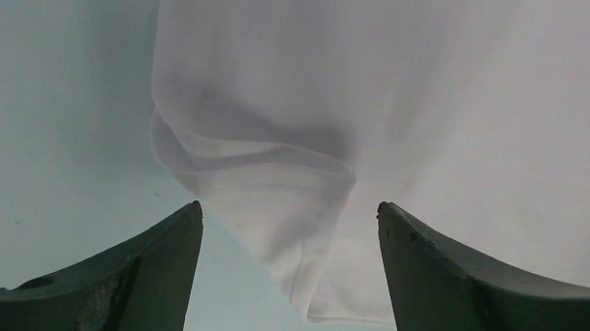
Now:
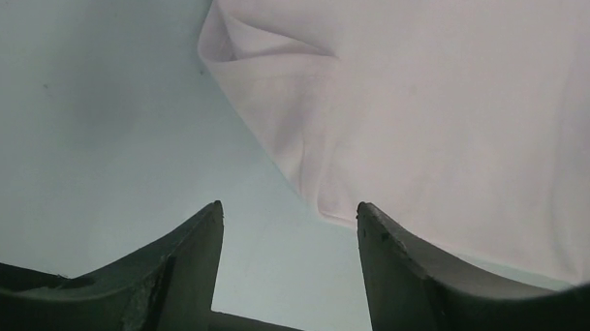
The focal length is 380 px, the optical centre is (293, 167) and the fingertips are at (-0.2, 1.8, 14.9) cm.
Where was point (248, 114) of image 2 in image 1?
[230, 223]
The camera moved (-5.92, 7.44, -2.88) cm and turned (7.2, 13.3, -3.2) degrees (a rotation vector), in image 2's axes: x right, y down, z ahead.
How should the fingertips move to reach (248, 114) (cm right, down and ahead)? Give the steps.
Match in image 1: (230, 223)
Lens distortion: small
Without the rotation = (230, 223) rotated by (-7.2, -13.3, 3.2) degrees = (126, 272)
Shift in y = 272 - 114 = 158 px
Pixels from centre = 272 - 167 = 105 px
Depth = (focal length * move down - pixels from centre * move ahead) / shift = (380 * 7.44 - 105 * (-2.88)) / 158 = (2827.2 - (-302.4)) / 158 = 3129.6 / 158 = 19.8 cm
Right of the camera = (x - centre x) * depth / focal length = (248 - 293) * 19.8 / 380 = -2.3 cm
Down from the camera = (y - centre y) * depth / focal length = (114 - 167) * 19.8 / 380 = -2.8 cm
From the fingertips = (right, down, depth) - fingertips = (-2.3, -2.8, 19.8) - (-0.2, 1.8, 14.9) = (-2.1, -4.6, 4.9) cm
If I closed now, would that point be between the fingertips? no
